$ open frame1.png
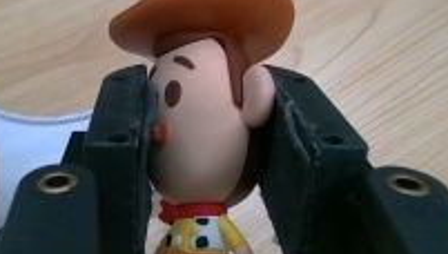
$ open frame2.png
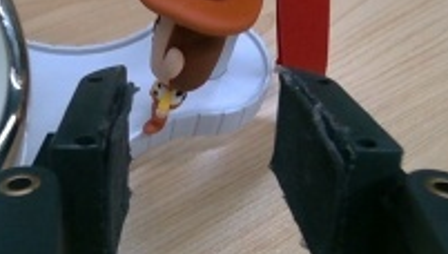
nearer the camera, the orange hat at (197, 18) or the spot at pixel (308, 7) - The orange hat at (197, 18).
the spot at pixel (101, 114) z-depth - 8.3 cm.
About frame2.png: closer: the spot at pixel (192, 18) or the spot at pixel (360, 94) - The spot at pixel (192, 18).
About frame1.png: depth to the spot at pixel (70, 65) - 23.5 cm.
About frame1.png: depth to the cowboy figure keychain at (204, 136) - 9.1 cm.
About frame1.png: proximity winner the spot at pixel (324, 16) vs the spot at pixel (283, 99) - The spot at pixel (283, 99).
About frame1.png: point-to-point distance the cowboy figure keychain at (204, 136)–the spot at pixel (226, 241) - 1.9 cm.
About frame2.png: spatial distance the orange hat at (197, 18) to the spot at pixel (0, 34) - 5.2 cm.
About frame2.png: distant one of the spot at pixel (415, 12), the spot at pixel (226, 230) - The spot at pixel (415, 12).
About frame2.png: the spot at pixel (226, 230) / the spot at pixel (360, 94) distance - 9.5 cm.
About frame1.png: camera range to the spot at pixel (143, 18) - 9.8 cm.
